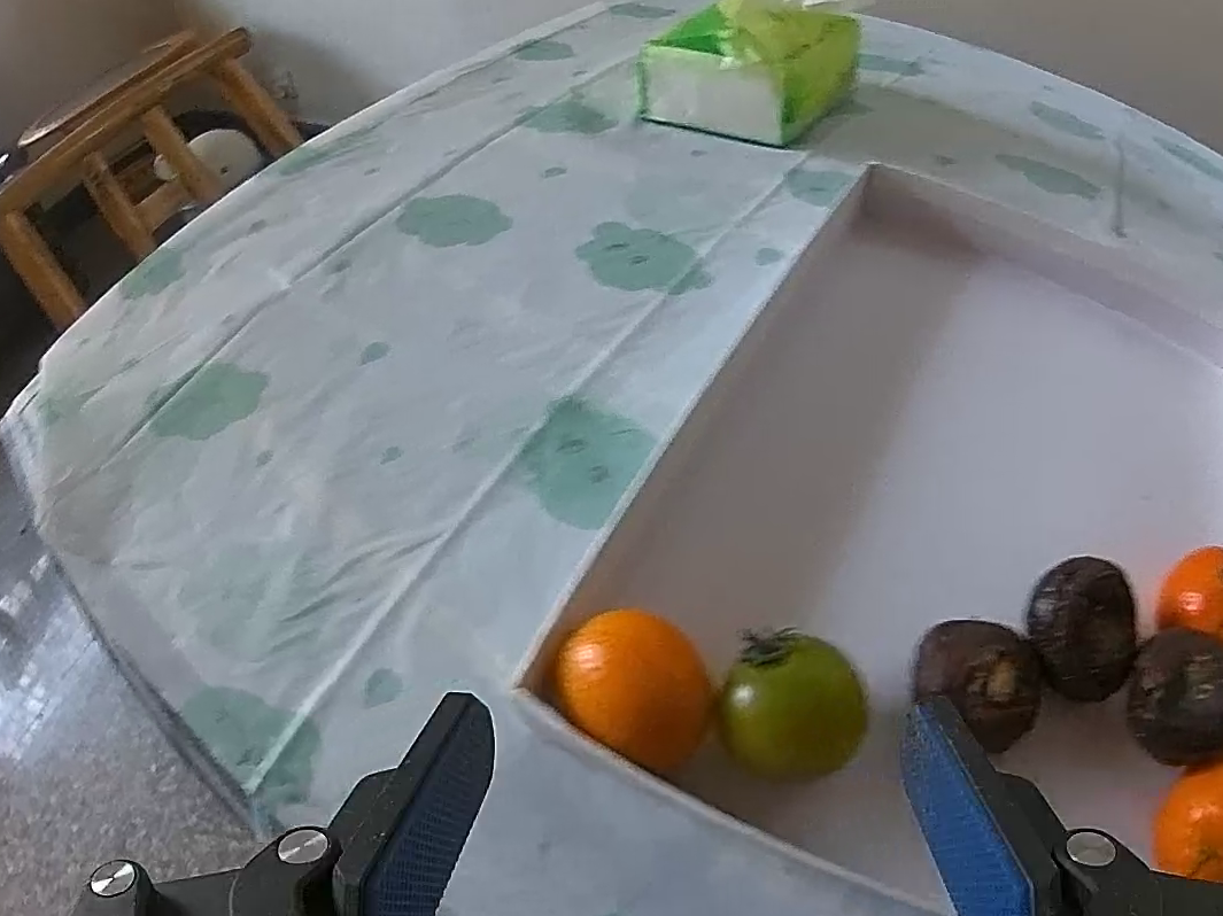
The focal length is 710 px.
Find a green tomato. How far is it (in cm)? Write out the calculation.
Pixel: (795, 712)
Edge pixels: (794, 630), (794, 778)
Apparent size = 778 - 630 = 148 px
True size ≈ 3.4 cm
Depth = focal length × true size / apparent size = 710 × 3.4 / 148 = 16.3 cm
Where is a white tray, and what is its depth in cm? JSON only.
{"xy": [967, 396], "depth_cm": 24.7}
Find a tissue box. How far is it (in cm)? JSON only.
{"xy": [737, 69], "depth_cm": 33.0}
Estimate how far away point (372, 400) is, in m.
0.246
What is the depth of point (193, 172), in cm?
55.1
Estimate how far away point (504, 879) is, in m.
0.157
